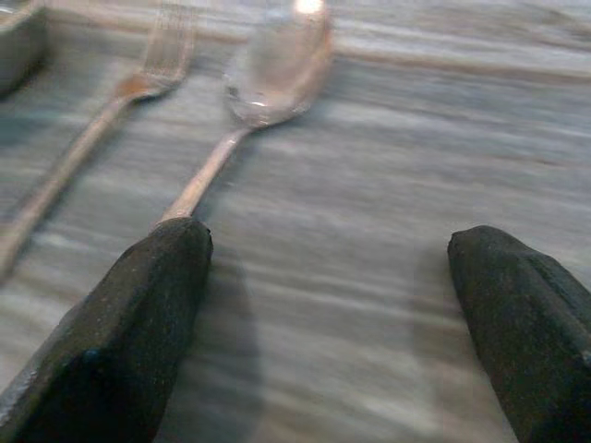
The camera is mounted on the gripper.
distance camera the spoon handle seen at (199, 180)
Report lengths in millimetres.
115 millimetres
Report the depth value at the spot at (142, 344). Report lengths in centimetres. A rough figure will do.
6 centimetres
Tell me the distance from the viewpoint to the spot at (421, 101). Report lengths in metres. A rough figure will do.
0.14 metres
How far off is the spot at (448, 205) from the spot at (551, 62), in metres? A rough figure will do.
0.10 metres
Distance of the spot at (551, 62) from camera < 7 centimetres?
no
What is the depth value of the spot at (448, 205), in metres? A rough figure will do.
0.11 metres
